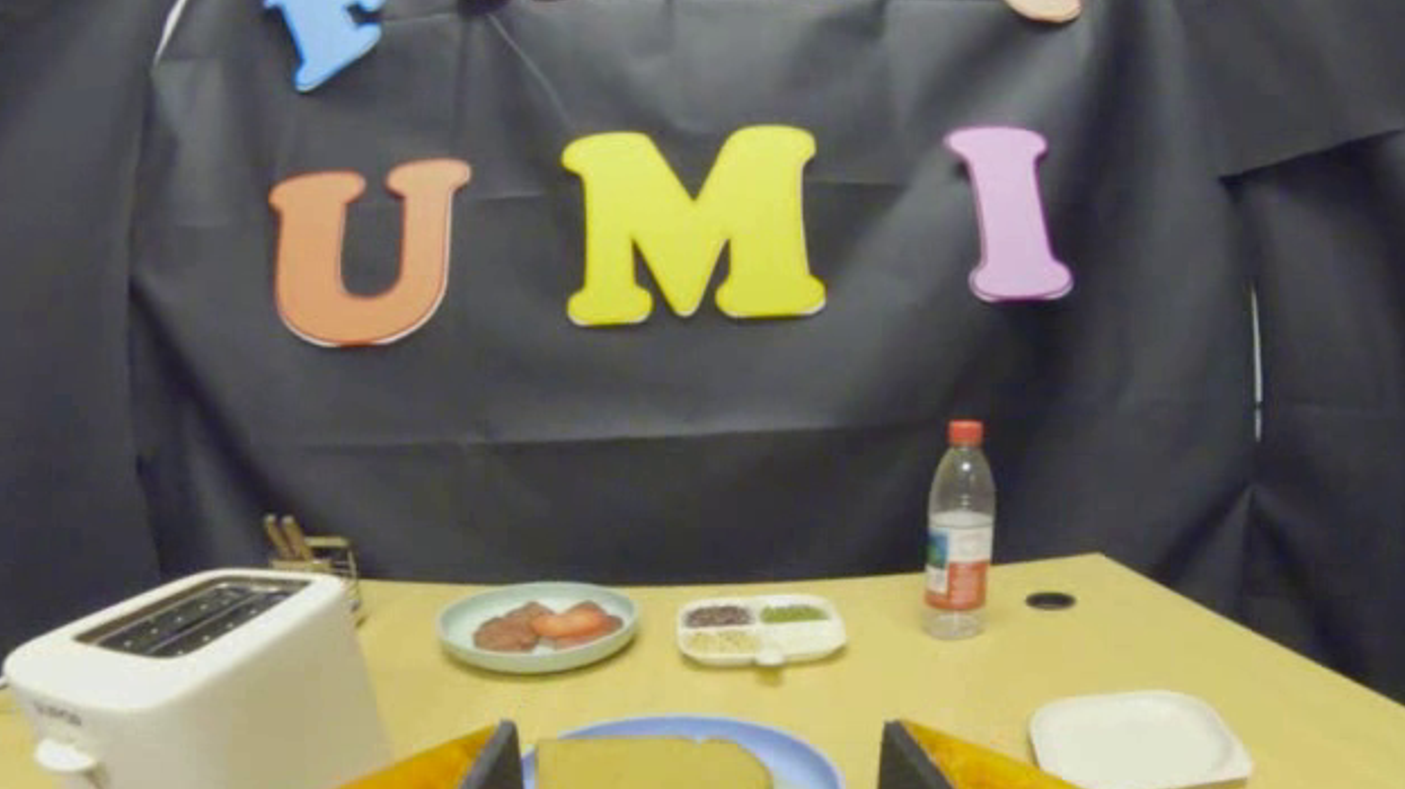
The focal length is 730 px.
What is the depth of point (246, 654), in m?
0.262
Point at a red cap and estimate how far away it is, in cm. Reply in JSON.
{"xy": [968, 436], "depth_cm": 64.6}
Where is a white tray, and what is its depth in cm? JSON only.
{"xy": [1137, 742], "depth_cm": 37.5}
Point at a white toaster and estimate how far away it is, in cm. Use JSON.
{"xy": [195, 699], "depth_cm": 21.5}
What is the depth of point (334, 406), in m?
0.932
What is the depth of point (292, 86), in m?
0.929
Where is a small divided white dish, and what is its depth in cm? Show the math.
Position in the image: (761, 627)
Edge pixels: (675, 637), (844, 627)
Size in pixels = √((844 − 675)² + (637 − 627)²) = 169 px
Real size ≈ 16.3 cm
Distance from the camera = focal length × real size ÷ size in pixels = 730 × 16.3 ÷ 169 = 70.4 cm
